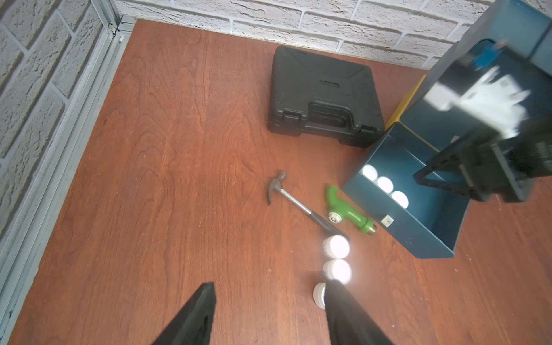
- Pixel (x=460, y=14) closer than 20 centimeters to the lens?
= No
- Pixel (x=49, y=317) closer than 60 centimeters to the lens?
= Yes
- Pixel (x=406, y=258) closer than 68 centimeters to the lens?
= Yes
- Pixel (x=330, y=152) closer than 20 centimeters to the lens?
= No
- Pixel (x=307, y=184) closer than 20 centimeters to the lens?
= No
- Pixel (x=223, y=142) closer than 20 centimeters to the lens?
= No
